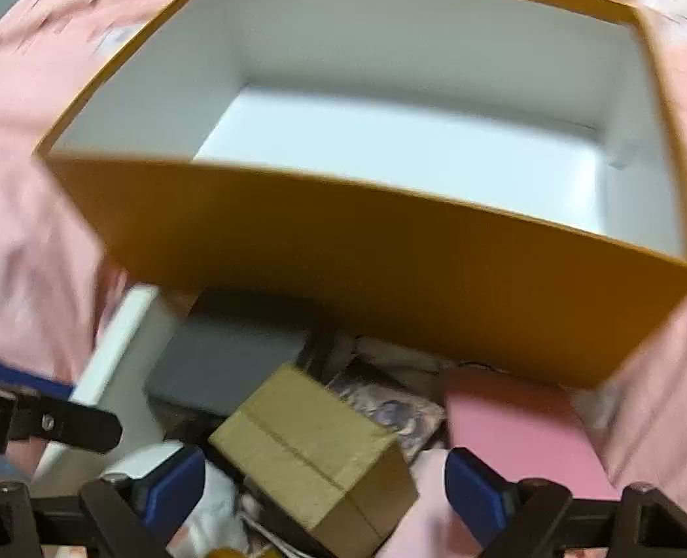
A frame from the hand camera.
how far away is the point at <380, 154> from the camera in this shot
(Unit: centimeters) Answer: 33.4 cm
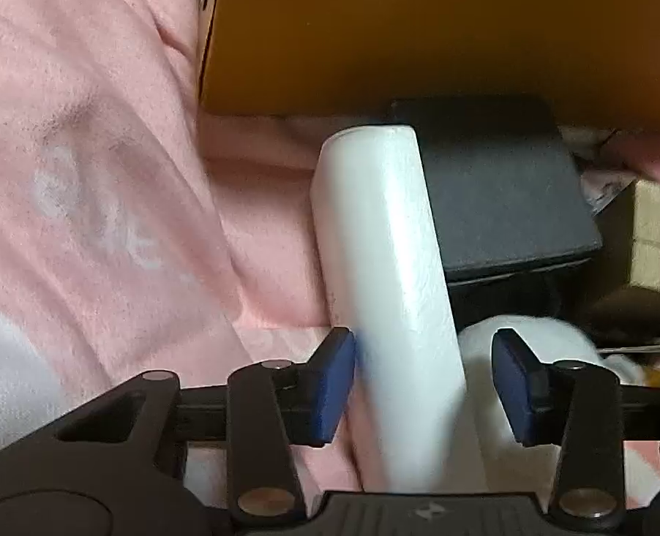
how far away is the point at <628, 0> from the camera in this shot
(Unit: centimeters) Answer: 14.9 cm
